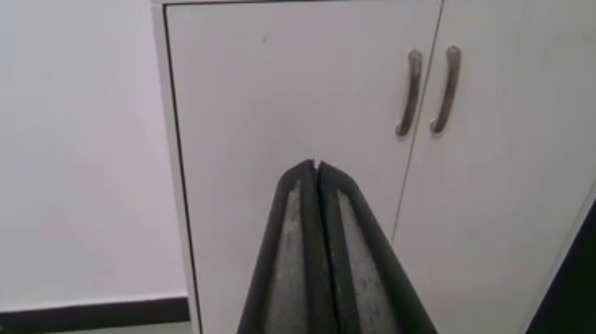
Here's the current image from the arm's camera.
**Question:** Is the surface at [60, 328] nearer the camera than the surface at [239, 128], or is it the reverse?
**Answer:** surface at [239, 128]

**Question:** Is it the surface at [26, 291] or the surface at [168, 86] that's closer to the camera?
**Answer:** surface at [168, 86]

**Question:** what's the real distance the surface at [466, 169] to the surface at [260, 132]
I need it in mm. Number only.
**Answer:** 239

**Question:** Distance of the surface at [466, 169] from the lens, in mm? Number only.
**Answer:** 589

**Question:** Ranking the surface at [99, 34] and the surface at [260, 132] by distance from the camera, which comes out farther?
**Answer:** surface at [99, 34]

